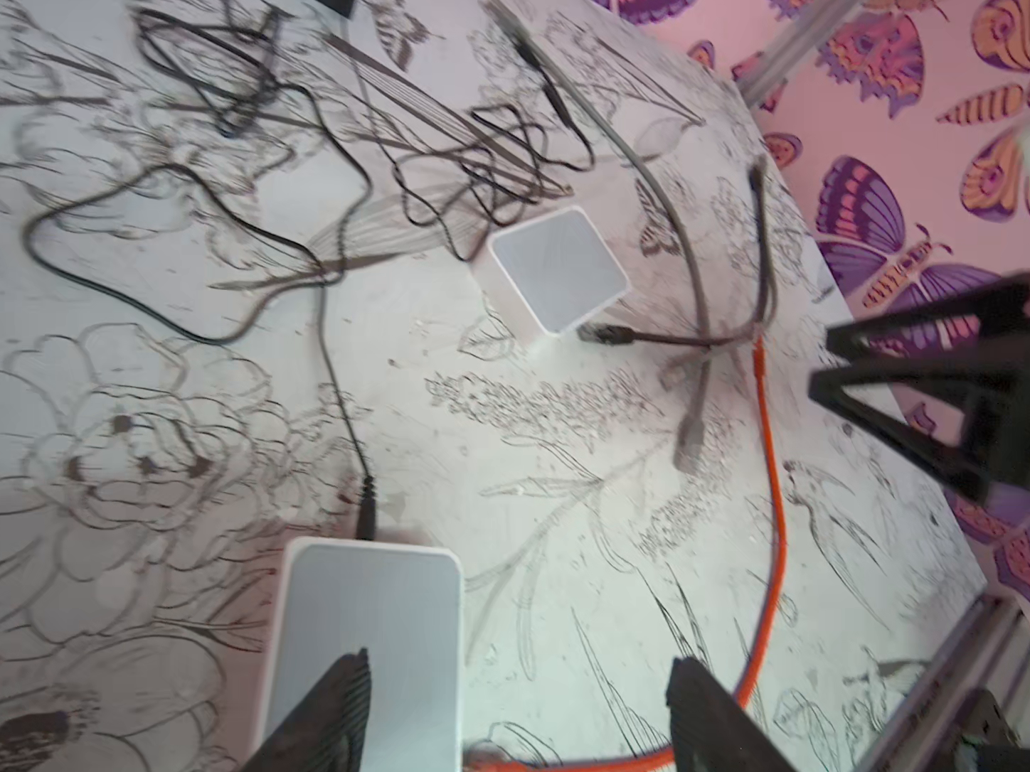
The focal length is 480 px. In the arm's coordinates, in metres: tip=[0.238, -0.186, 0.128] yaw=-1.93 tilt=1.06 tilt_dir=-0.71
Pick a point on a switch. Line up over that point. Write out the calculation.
Switch: at (372, 599)
Where the gripper would land: (353, 690)
Offset right in the image ≈ -0.004 m
Offset up in the image ≈ 0.027 m
Image right, in the arm's axes = (cos(yaw), sin(yaw)) = (cos(-1.93), sin(-1.93)) = (-0.352, -0.936)
Image up, in the arm's axes = (-sin(yaw), cos(yaw)) = (0.936, -0.352)
Move = offset right · image right + offset up · image up = -0.004 · (-0.352, -0.936) + 0.027 · (0.936, -0.352) = (0.027, -0.006) m
New position = tip + move = (0.238, -0.186) + (0.027, -0.006) = (0.265, -0.192) m
Length of the move = √(0.027² + (-0.006)²) = 0.028 m
Already lined up (within 0.02 m)? 0.028 ≥ 0.02, so no
